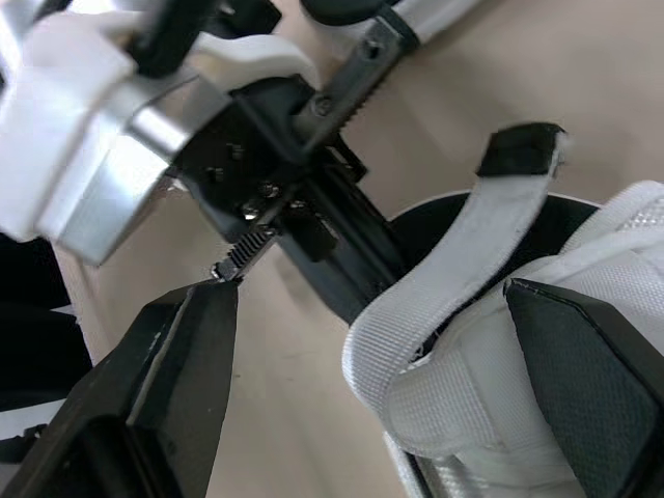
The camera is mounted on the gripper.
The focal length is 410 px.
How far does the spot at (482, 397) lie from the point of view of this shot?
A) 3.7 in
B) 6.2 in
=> A) 3.7 in
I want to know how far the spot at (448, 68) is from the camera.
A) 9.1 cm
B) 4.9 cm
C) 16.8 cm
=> C) 16.8 cm
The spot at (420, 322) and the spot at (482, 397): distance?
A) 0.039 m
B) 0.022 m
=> B) 0.022 m
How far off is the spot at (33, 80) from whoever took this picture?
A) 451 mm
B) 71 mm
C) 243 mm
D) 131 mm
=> B) 71 mm
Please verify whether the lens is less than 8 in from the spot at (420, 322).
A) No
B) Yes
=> B) Yes
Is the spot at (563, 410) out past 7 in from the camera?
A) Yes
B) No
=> B) No
